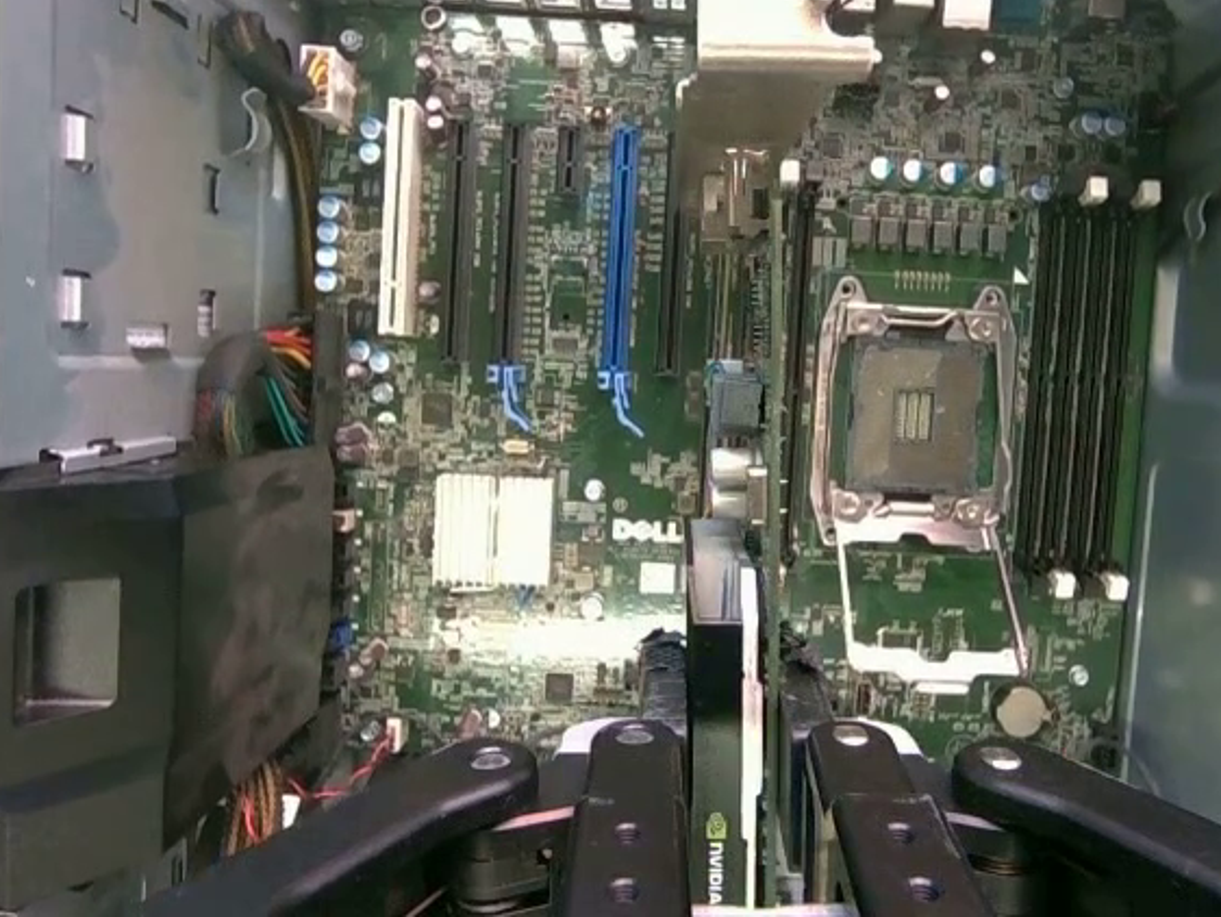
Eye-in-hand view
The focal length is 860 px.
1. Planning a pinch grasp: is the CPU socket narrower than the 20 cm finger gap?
Yes.
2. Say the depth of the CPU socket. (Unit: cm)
33 cm.
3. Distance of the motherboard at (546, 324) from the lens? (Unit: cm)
33 cm.
